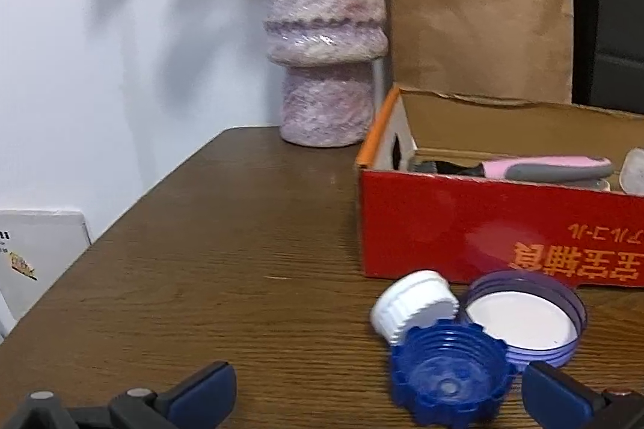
For the blue cap at (454, 375), the width is 53 millimeters.
